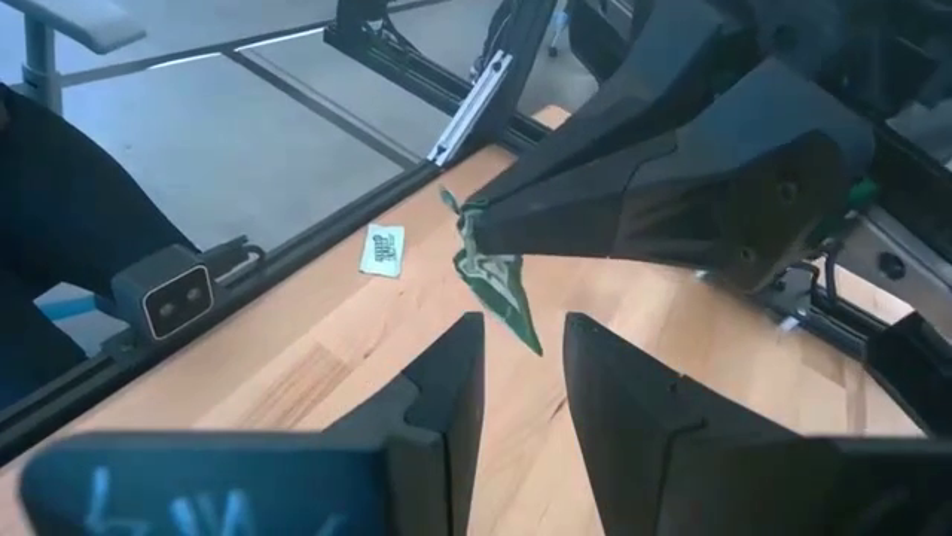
How far is the pale green packet from the end effector fingertips, in millimetres? Answer: 20
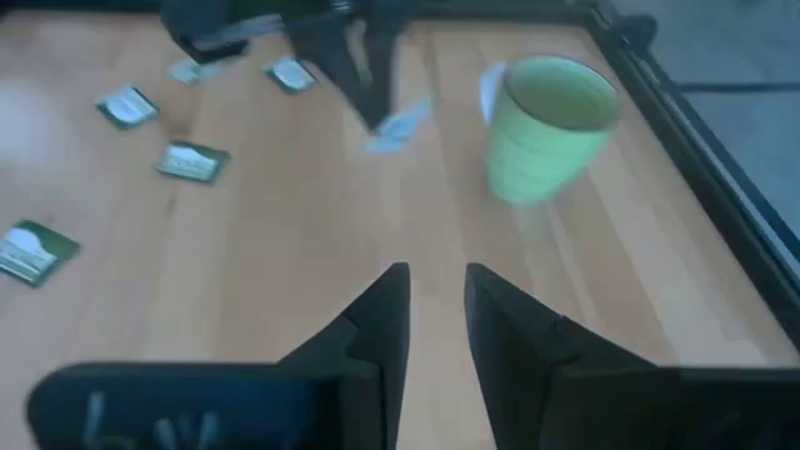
How far is the mug from the end effector fingertips, in millimetres? Answer: 211
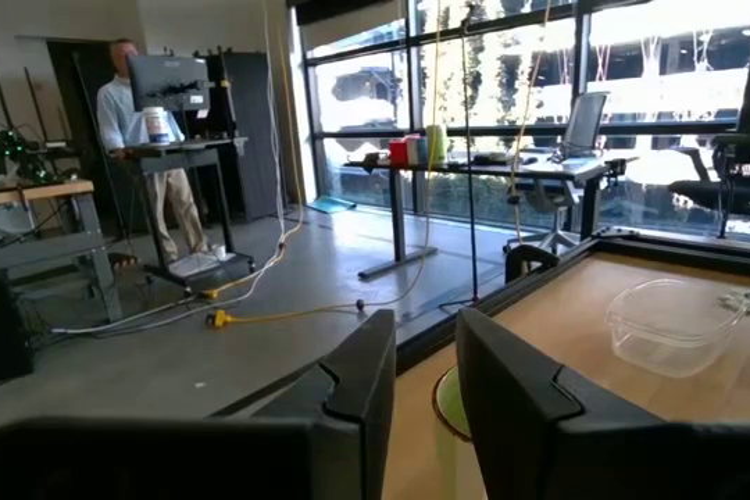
How far is the bin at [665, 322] from the end effector fingertips, in millimetres? Answer: 436
